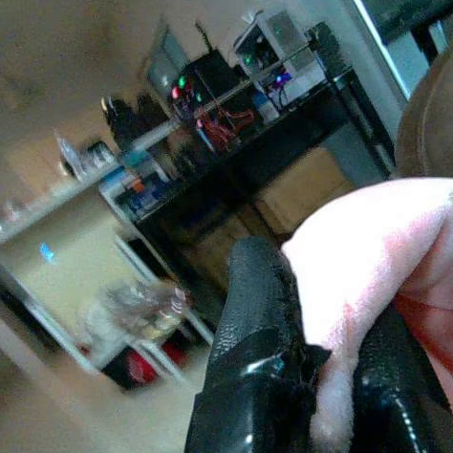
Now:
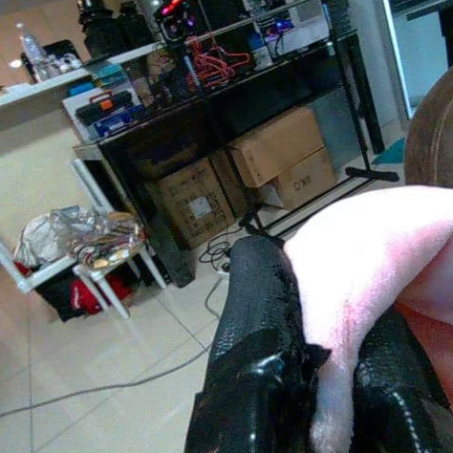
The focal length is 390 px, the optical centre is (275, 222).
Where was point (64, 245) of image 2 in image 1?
[119, 322]
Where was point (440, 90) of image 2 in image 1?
[415, 100]
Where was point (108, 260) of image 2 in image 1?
[161, 329]
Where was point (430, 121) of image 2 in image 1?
[412, 130]
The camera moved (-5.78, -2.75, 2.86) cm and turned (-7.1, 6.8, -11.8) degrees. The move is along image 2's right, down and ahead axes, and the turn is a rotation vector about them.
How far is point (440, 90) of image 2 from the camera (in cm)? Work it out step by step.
In image 1: (415, 100)
Lens distortion: small
Without the rotation = (415, 100) rotated by (7.1, -6.8, 11.8) degrees = (396, 78)
Disparity in x = 396 - 440 = -44 px
Pixels from centre = 396 - 275 = 121 px
Depth = (focal length * move right - pixels from centre * move ahead) / disparity = (390 * (-5.78) - 121 * 2.86) / (-44) = (-2254.2 - 346.06) / (-44) = -2600.26 / (-44) = 59.1 cm
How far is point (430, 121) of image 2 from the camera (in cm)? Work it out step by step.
In image 1: (412, 130)
Lens distortion: small
Without the rotation = (412, 130) rotated by (7.1, -6.8, 11.8) degrees = (386, 108)
Disparity in x = 386 - 430 = -44 px
Pixels from centre = 386 - 275 = 111 px
Depth = (focal length * move right - pixels from centre * move ahead) / disparity = (390 * (-5.78) - 111 * 2.86) / (-44) = (-2254.2 - 317.46) / (-44) = -2571.66 / (-44) = 58.4 cm
